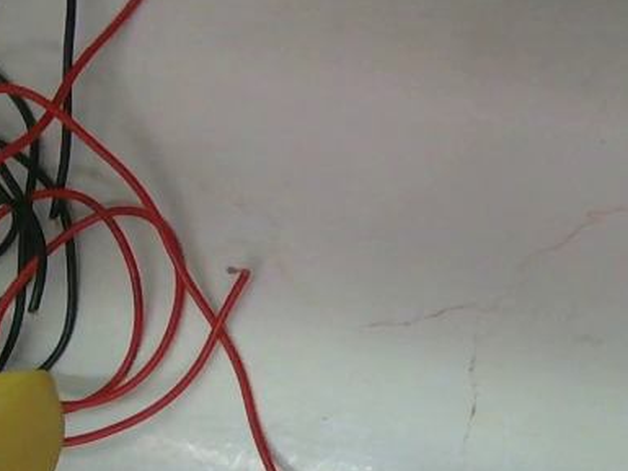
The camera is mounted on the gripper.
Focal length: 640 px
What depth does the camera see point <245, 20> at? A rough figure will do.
22 cm
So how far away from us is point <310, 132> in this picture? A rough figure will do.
22 cm
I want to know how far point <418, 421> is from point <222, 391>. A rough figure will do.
7 cm
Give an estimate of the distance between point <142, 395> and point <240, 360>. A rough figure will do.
4 cm
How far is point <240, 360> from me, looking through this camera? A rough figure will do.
24 cm
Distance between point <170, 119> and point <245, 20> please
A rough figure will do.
4 cm
